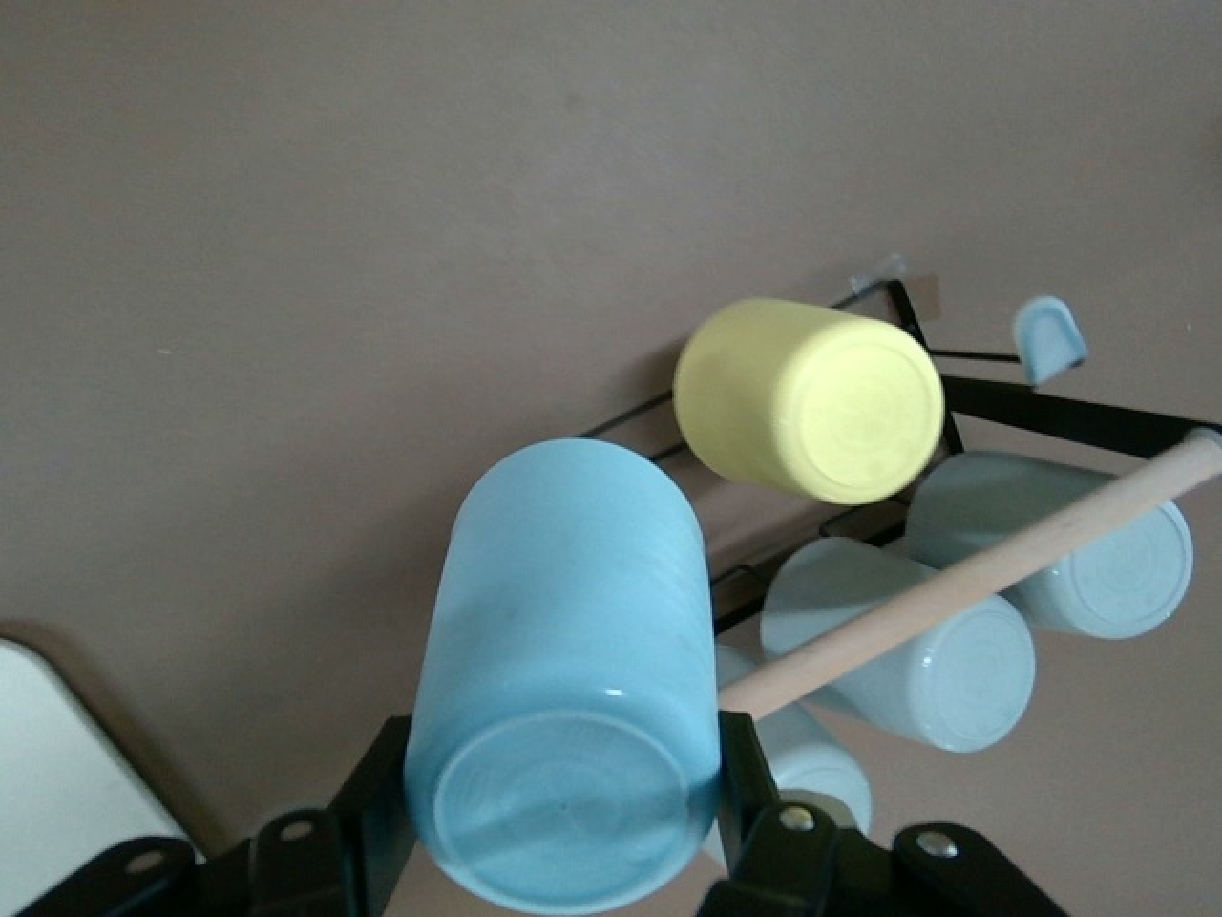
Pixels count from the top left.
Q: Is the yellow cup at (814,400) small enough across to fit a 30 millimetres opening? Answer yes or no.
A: No
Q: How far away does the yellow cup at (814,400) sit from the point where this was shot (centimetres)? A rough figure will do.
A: ~22 centimetres
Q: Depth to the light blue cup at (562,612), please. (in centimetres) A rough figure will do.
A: ~14 centimetres
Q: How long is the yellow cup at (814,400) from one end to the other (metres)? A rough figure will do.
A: ~0.10 metres
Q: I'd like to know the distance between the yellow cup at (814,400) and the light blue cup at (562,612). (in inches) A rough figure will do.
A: ~5 inches
